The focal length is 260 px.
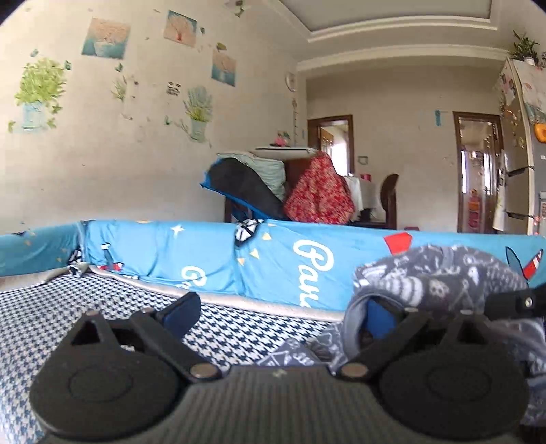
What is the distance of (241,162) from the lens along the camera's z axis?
1617mm

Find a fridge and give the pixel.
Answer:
(522, 143)

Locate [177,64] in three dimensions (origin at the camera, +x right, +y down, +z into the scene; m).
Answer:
(-0.747, -1.263, 1.461)

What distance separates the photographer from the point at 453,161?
308.3 cm

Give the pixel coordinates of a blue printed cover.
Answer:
(273,263)

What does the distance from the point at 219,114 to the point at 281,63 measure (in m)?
1.350

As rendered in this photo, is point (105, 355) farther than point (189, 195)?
No

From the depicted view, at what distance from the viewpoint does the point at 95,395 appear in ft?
0.128

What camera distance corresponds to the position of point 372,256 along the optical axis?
47.8 centimetres

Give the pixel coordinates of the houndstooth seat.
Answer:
(85, 307)

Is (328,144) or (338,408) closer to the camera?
(338,408)

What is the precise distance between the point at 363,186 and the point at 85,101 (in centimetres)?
200.8

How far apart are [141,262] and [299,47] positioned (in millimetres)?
3015

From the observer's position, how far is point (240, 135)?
7.043 ft

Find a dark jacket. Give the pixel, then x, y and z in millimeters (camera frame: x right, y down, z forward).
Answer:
[242,184], at (-232, -324, 1585)

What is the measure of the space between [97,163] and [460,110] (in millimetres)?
4497

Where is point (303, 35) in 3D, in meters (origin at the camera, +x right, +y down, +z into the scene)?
(0.274, -2.213, 2.157)

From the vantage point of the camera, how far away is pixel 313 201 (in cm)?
143.0

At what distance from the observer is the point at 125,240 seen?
698 millimetres

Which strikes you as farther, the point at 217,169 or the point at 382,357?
the point at 217,169

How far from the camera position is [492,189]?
123.07 inches
